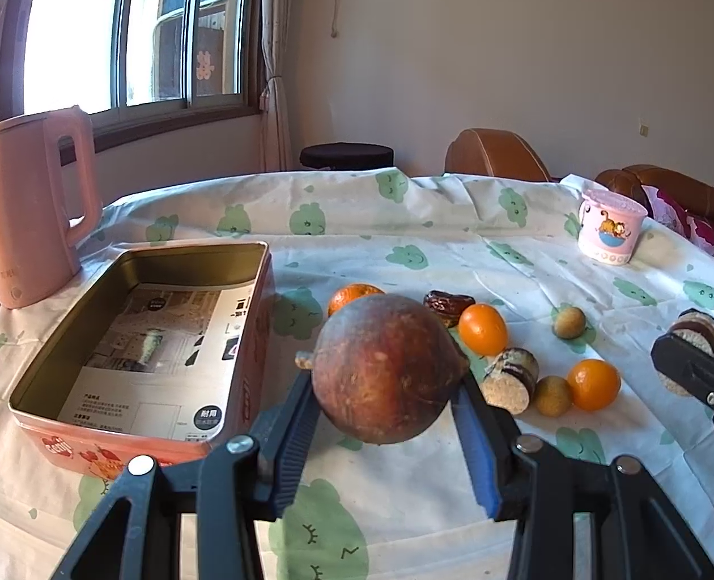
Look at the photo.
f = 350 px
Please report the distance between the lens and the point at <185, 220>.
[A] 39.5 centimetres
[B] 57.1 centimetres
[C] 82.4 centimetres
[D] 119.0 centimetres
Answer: A
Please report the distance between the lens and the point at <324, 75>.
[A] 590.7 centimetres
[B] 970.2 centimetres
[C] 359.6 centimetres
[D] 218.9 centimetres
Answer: D
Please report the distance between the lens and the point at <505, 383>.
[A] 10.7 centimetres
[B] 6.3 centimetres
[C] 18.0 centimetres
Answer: C
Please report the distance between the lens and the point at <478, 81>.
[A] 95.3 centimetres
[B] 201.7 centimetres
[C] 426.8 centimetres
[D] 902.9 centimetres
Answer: B
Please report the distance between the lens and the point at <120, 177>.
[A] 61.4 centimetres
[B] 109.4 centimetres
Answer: B
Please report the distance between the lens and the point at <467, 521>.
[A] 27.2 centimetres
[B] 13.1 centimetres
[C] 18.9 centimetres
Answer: B
